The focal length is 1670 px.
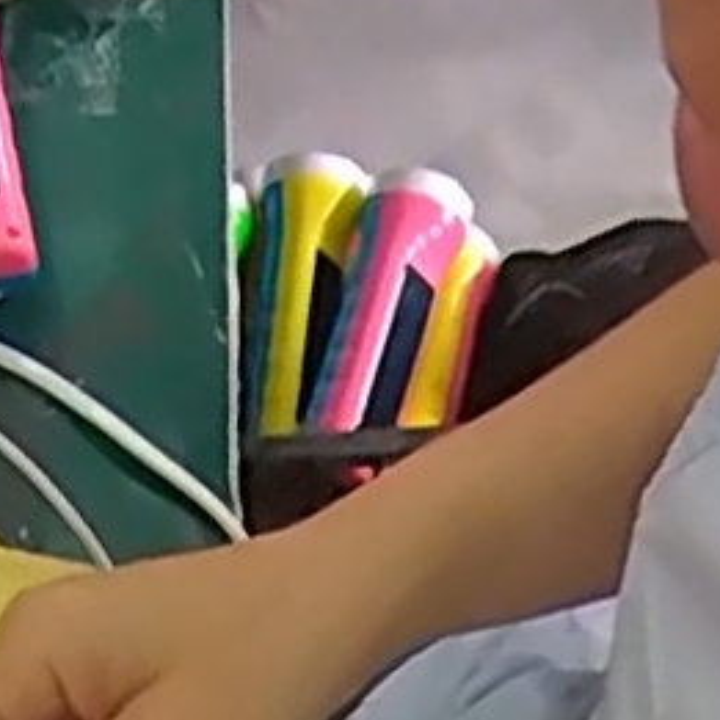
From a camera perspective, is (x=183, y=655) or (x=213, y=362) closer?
(x=183, y=655)

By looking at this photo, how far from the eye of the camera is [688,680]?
0.314 meters

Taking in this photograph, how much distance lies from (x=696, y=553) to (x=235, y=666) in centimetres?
10.4

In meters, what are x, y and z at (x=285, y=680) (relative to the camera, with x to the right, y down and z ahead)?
(-0.017, 0.071, 0.372)

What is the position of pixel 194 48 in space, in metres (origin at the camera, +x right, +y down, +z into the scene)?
(-0.055, -0.103, 0.549)

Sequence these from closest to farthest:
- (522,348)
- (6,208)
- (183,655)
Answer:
(183,655)
(6,208)
(522,348)

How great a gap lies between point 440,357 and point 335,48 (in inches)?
10.25

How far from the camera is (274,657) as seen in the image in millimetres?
371

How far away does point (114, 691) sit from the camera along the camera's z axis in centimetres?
36.2

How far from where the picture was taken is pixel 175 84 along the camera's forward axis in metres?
0.542

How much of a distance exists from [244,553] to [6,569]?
0.079 m

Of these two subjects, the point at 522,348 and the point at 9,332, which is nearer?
the point at 9,332

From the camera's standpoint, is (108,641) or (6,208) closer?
(108,641)

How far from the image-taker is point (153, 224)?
1.657ft

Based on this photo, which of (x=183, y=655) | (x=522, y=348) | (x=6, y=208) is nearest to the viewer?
(x=183, y=655)

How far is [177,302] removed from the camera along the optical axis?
0.489 m

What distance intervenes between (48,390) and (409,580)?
5.06 inches

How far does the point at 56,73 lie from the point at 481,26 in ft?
1.730

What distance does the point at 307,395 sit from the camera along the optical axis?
78.7 centimetres

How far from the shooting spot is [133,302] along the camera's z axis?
486 millimetres

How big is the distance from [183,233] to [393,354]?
29.6 centimetres

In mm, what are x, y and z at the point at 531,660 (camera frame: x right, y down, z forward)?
(50, 89, 505)

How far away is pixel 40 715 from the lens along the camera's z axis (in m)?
0.362
